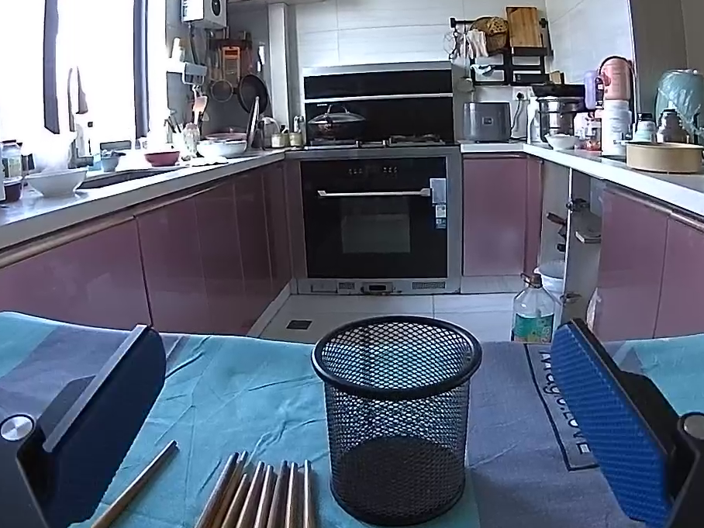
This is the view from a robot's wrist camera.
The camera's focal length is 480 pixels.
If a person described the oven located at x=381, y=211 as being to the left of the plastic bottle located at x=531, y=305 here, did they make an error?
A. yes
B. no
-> B.
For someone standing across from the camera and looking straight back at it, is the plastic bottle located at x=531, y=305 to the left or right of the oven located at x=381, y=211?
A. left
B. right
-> A.
